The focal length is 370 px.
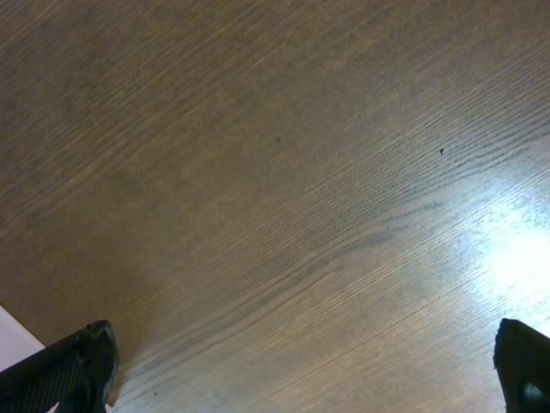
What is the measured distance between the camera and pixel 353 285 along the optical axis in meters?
0.311

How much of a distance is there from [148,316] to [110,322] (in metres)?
0.033

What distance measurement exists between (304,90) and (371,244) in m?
0.134

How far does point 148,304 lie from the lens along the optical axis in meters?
0.318

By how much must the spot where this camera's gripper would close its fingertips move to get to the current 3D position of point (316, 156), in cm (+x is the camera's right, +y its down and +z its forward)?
(2.7, -7.2, 18.8)

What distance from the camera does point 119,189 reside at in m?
0.291

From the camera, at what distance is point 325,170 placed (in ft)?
0.935

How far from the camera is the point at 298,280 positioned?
311 mm

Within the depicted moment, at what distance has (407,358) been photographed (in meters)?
0.331

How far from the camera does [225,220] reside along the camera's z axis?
297 millimetres

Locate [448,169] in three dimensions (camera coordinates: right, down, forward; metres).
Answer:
(0.137, -0.029, 0.284)

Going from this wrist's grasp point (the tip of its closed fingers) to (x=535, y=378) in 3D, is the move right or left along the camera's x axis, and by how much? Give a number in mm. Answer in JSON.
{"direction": "right", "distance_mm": 50}

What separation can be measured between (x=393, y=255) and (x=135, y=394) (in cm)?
26.2

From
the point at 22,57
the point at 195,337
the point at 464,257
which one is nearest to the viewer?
the point at 22,57

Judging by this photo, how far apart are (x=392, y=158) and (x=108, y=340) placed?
240 millimetres

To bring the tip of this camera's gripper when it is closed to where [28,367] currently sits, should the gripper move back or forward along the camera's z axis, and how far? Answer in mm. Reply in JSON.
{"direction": "back", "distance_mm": 24}

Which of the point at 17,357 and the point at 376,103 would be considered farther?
the point at 17,357

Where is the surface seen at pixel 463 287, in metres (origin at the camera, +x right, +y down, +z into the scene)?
(0.163, 0.070, 0.312)

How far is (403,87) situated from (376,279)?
0.155 meters

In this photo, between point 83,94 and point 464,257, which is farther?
point 464,257

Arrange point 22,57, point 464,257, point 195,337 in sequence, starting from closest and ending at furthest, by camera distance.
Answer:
point 22,57, point 464,257, point 195,337

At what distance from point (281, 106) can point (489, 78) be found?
0.156m

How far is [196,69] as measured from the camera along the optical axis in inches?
10.50

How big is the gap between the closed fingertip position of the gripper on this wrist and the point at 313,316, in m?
0.235

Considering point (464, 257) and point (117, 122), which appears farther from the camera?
point (464, 257)

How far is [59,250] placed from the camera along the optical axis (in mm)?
306

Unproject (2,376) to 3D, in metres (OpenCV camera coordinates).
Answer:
(-0.048, 0.030, 0.069)
